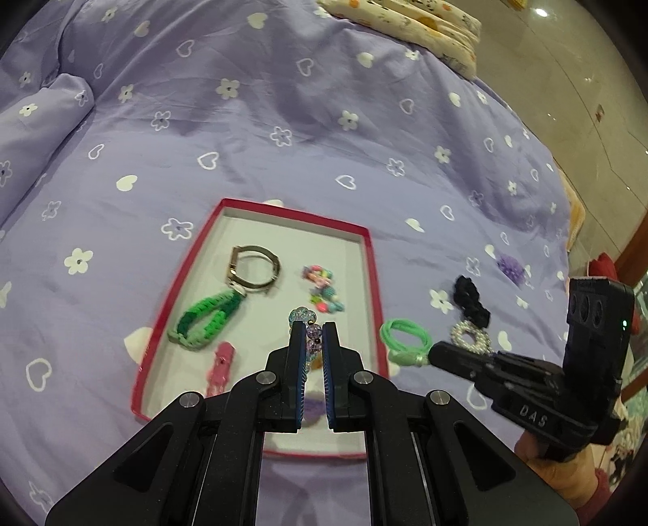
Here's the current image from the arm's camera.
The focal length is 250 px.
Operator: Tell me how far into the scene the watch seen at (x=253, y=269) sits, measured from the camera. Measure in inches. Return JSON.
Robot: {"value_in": 11.4}
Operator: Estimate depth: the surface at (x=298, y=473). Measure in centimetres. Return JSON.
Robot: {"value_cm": 15.2}
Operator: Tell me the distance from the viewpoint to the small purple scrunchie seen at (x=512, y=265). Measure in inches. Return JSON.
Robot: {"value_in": 16.5}
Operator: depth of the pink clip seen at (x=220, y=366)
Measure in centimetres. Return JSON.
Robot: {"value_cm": 19.4}
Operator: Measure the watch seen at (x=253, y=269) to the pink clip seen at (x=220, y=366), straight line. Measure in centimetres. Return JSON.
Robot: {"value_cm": 12.6}
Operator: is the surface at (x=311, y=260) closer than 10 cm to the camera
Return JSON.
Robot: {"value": false}
